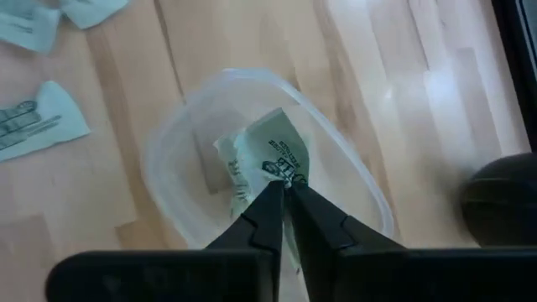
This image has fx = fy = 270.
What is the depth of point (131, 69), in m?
0.167
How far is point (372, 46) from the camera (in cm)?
23.8
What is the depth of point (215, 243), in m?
0.062
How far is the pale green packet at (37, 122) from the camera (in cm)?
14.3
